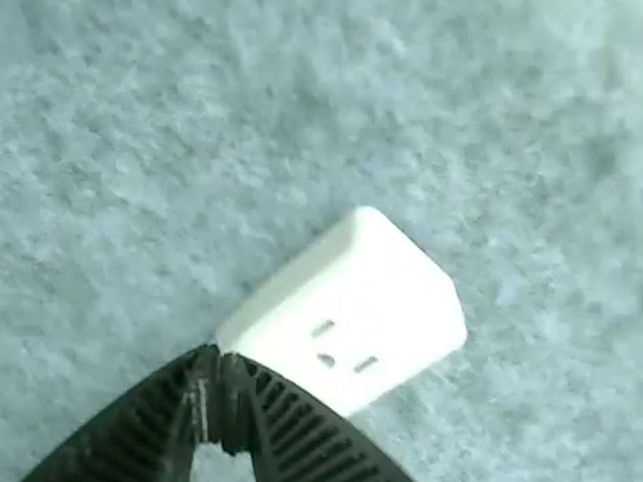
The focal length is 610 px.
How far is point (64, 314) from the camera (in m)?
0.137
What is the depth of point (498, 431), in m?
0.151
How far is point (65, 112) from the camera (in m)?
0.118
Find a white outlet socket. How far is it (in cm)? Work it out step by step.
Position in the image: (353, 306)
Opposite edges: (291, 261), (396, 386)
Span in the image = sqrt((396 - 291)^2 + (386 - 261)^2) = 163 px
Actual span ≈ 3.6 cm
Depth = focal length * actual span / span in the image = 610 * 3.6 / 163 = 13.5 cm
